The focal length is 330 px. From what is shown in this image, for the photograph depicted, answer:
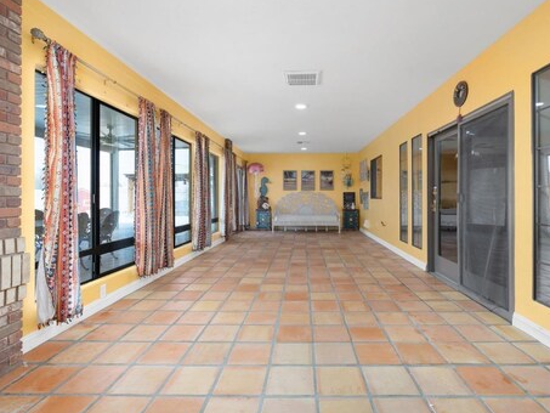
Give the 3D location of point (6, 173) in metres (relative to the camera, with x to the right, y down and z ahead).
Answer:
(-1.75, -0.22, 2.31)

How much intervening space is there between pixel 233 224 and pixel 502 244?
275 inches

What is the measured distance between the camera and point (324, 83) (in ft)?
14.0

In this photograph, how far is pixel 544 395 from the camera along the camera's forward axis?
1.82 m

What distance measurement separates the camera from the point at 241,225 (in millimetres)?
10354

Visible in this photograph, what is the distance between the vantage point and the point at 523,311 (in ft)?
8.77

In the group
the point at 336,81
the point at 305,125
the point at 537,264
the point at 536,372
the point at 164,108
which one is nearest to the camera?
the point at 536,372

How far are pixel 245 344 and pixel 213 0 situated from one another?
265cm

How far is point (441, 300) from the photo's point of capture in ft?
11.4

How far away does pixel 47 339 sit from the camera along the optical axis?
2831 mm

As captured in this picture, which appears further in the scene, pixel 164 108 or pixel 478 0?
pixel 164 108

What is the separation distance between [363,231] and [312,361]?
799cm

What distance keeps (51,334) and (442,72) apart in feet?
15.6

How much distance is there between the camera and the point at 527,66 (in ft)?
8.41

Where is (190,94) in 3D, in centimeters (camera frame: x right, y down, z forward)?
(-123, -167, 494)

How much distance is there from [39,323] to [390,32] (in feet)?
12.3

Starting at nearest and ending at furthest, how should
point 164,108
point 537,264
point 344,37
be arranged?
point 537,264
point 344,37
point 164,108

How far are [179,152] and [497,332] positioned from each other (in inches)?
211

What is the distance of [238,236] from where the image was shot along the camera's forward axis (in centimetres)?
943

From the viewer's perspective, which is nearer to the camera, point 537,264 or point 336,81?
point 537,264

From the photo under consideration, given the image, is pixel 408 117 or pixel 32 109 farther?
pixel 408 117

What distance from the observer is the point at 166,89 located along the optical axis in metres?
4.75

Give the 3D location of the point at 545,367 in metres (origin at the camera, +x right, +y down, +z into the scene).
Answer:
(1.82, 1.08, 2.10)
